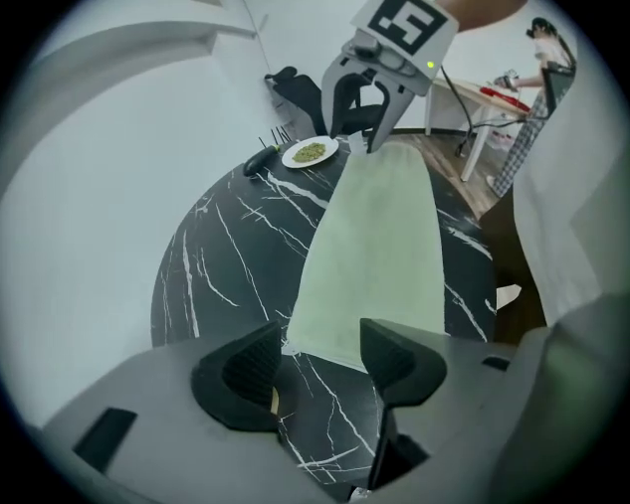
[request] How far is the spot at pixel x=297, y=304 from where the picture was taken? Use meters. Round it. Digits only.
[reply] 0.20
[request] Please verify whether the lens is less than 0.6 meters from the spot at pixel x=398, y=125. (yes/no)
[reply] No
